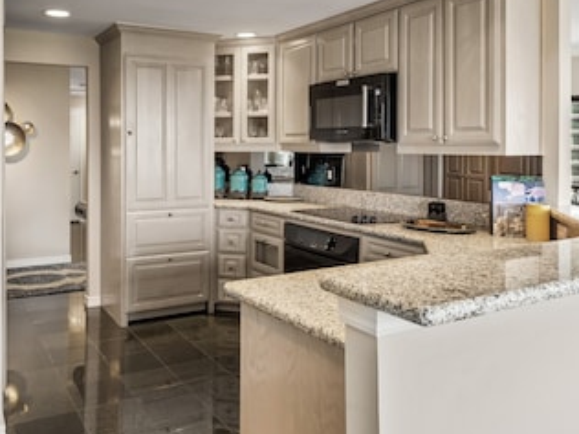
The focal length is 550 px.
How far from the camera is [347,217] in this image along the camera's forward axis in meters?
3.98

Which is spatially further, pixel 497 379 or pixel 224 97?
pixel 224 97

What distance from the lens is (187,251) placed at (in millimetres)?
4506

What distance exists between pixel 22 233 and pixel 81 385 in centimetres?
334

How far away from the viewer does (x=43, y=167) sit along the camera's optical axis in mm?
6022

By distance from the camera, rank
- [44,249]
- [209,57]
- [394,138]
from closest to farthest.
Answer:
1. [394,138]
2. [209,57]
3. [44,249]

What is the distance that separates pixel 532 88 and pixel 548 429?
1.96m

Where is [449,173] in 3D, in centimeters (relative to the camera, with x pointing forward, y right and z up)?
(378, 104, 31)

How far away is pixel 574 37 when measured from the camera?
640cm

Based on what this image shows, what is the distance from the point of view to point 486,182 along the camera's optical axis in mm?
3556

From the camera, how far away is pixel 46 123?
19.6 feet

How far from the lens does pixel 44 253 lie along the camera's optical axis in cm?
610

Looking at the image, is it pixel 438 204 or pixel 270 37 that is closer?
pixel 438 204

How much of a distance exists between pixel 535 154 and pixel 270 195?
2.54m

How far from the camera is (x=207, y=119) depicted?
14.7 ft

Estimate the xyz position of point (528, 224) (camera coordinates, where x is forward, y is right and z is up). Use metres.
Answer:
(2.98, 1.19, -0.02)

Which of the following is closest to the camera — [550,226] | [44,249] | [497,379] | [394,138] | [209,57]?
[497,379]

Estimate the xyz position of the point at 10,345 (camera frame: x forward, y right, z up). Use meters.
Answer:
(3.77, -1.95, -0.89)

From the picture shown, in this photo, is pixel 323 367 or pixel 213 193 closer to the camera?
pixel 323 367

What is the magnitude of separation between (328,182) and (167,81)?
1592 mm

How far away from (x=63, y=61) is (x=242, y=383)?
3.52 m

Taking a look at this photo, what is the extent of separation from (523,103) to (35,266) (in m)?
5.17

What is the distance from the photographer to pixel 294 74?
447 centimetres
